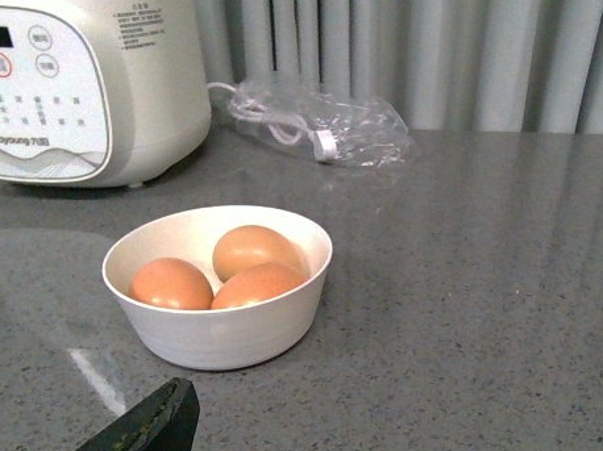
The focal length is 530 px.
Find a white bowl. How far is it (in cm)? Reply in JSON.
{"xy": [235, 337], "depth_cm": 24.3}
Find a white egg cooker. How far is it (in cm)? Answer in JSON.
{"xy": [71, 80], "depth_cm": 39.0}
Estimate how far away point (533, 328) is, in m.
0.304
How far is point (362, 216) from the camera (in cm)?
44.1
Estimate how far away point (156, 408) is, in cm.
8.7
